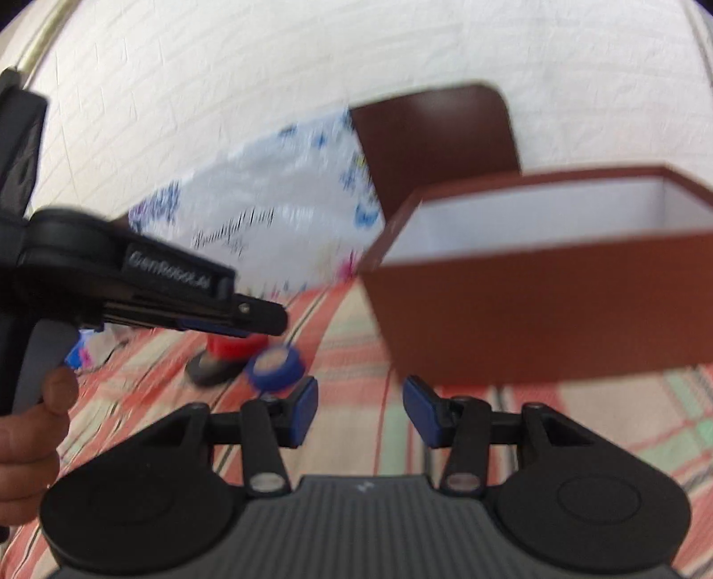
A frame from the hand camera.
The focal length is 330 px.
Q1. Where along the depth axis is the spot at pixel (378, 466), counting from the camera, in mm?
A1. 176 millimeters

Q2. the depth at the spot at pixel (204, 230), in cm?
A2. 47.4 centimeters

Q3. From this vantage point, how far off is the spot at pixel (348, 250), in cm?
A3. 45.3 centimeters

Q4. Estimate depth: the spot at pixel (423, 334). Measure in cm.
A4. 18.9 centimeters

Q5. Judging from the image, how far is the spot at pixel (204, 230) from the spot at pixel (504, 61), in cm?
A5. 50.7 centimeters

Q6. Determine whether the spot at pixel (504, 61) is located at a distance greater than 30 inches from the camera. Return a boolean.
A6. False

